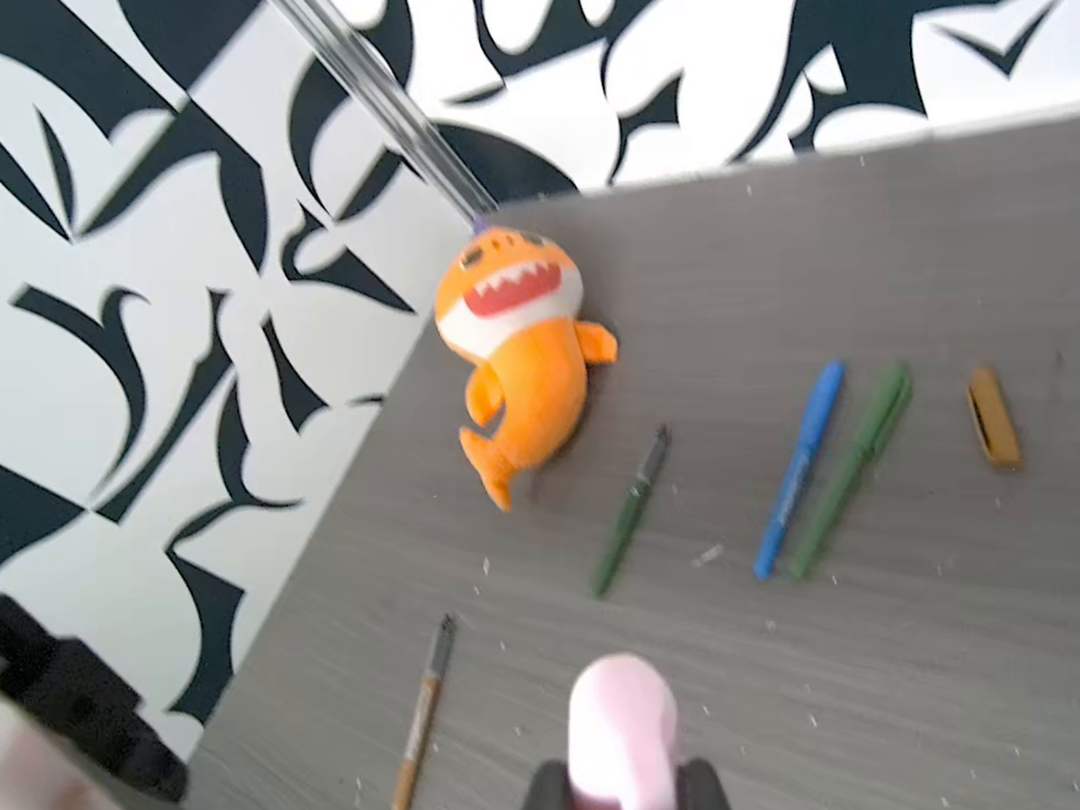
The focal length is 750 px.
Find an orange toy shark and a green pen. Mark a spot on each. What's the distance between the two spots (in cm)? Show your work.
Orange toy shark: pixel (510, 291), depth ≈ 60.2 cm
Green pen: pixel (892, 395), depth ≈ 45.7 cm
Difference in the image plane ≈ 26.3 cm
Depth difference = 60.2 - 45.7 = 14.5 cm
Total distance = √(difference in the image plane² + depth difference²) = √(26.3² + 14.5²) = 30.0 cm
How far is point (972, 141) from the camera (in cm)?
54.8
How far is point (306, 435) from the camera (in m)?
0.791
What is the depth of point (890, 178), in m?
0.573
